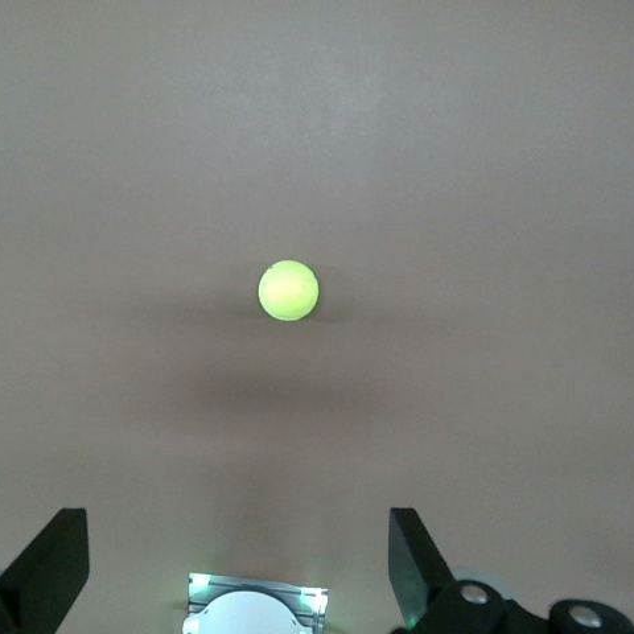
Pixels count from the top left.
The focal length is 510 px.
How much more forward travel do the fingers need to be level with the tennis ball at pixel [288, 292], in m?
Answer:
Estimated 0.386 m.
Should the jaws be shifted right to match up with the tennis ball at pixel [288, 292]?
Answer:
Yep.
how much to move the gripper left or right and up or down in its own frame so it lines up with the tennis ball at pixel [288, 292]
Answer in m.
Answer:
Move 0.027 m right and 0.061 m up.
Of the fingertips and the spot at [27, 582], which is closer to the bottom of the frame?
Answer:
The spot at [27, 582] is nearer the bottom of the frame than the fingertips.
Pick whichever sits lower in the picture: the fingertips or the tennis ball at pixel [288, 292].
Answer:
The fingertips are lower in the picture.
